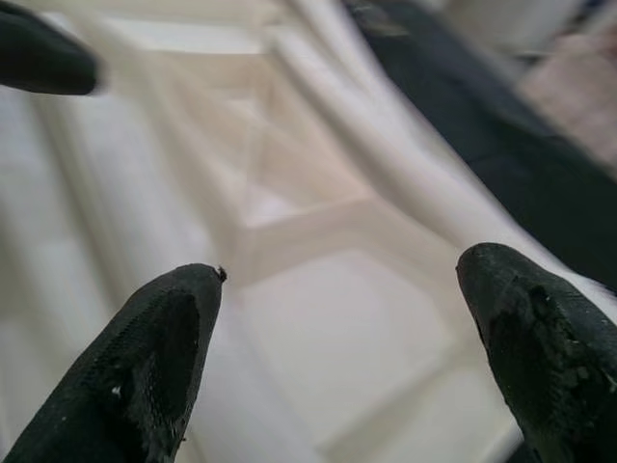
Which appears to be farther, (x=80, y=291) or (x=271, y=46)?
(x=271, y=46)

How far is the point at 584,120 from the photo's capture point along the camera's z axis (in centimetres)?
103.1

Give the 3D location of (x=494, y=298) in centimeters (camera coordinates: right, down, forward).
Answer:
(3.9, 1.5, 8.2)

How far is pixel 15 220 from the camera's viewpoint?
0.579ft

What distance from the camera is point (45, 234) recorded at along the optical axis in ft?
0.58

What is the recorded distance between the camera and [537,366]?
0.226ft

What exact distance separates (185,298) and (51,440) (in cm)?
3.1

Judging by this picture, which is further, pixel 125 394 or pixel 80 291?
pixel 80 291

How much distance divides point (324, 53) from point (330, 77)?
0.137 ft

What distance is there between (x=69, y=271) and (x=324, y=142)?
0.23m

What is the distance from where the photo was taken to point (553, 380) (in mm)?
65

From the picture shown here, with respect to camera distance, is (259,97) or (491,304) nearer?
(491,304)

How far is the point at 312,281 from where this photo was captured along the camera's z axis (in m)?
0.26

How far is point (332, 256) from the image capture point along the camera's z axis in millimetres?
277

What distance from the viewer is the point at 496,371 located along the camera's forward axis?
84 millimetres

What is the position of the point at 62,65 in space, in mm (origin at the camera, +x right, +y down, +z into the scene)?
(-102, -67, 162)

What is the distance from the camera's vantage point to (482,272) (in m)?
0.09

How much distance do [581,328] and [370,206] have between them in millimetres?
258

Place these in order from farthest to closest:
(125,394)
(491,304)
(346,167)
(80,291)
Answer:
(346,167), (80,291), (491,304), (125,394)

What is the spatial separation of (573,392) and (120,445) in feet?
0.23

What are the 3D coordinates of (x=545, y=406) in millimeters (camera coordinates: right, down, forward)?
(41, 31, 68)

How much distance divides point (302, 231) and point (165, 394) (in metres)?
0.21

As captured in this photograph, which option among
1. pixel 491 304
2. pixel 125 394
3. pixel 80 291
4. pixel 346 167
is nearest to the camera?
pixel 125 394
